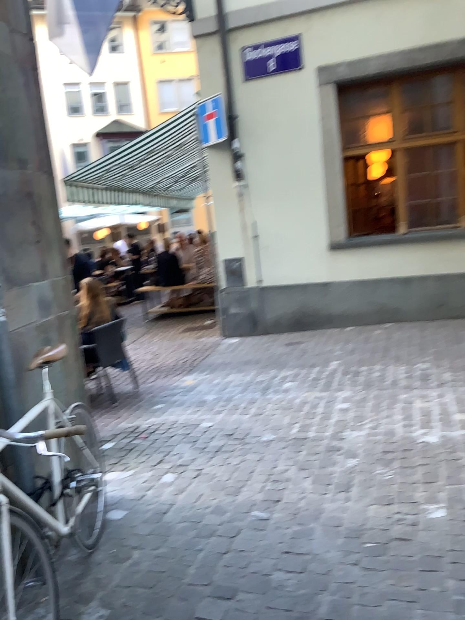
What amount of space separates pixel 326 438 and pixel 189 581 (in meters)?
1.56

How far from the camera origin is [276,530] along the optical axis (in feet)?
7.81

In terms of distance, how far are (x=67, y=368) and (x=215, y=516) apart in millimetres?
1062

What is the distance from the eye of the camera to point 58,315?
2643mm

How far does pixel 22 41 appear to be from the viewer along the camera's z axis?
2.43 metres

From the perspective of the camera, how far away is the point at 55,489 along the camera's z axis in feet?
7.08

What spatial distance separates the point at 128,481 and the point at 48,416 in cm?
115

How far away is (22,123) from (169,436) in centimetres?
237

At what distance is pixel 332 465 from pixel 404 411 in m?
0.93

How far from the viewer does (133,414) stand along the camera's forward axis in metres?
4.56

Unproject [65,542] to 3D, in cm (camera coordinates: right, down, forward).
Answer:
(-77, 111, 240)

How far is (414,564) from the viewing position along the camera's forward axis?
6.64 feet

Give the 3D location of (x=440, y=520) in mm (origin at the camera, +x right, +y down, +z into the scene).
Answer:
(929, 966, 2287)

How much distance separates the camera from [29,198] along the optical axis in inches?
95.6

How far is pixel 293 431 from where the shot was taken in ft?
11.7

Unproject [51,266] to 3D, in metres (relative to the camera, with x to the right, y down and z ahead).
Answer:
(-0.91, -0.18, 2.58)

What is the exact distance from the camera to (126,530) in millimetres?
2498

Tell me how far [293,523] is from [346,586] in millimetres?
512
